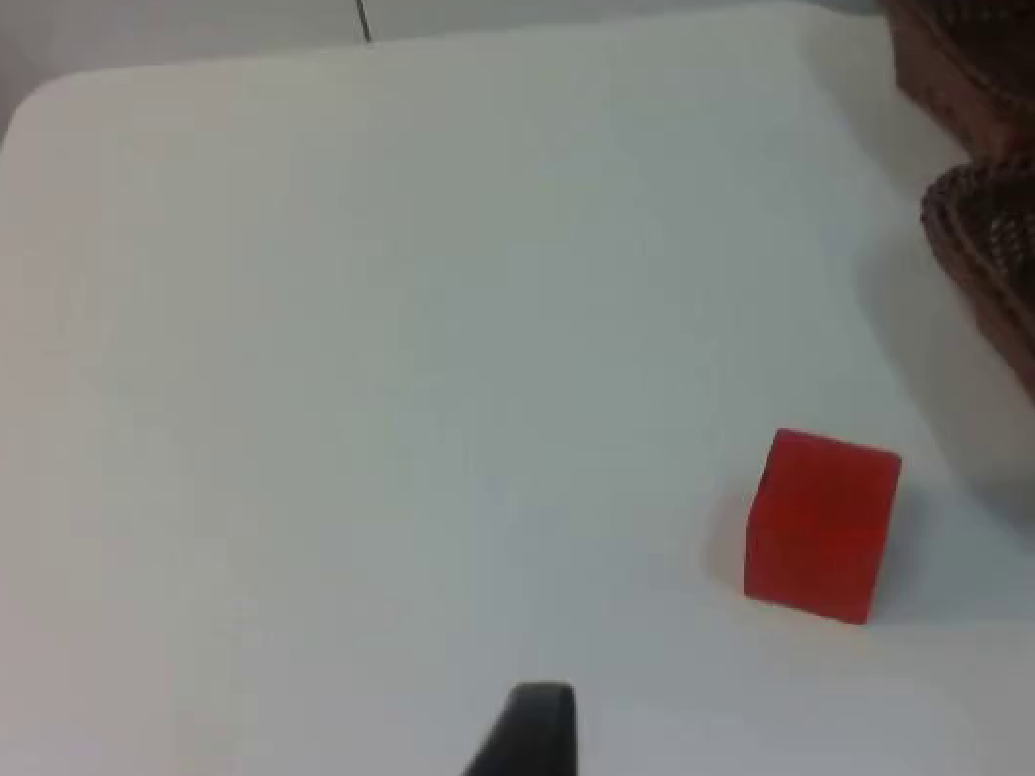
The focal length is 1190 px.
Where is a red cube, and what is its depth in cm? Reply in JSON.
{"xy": [821, 511], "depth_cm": 43.8}
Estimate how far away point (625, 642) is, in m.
0.46
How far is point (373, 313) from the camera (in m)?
0.59
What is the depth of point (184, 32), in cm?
73.9
